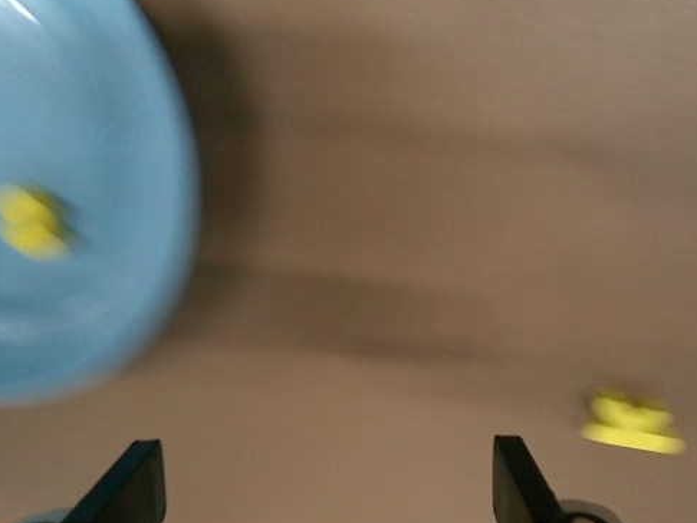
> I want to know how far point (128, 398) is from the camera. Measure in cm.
approx. 25.0 cm
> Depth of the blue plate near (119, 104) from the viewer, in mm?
approx. 187 mm
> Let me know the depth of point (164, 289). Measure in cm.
approx. 20.3 cm
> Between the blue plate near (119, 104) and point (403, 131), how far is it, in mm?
approx. 96 mm
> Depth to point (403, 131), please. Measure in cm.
approx. 19.1 cm
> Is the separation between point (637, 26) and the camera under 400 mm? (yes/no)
yes
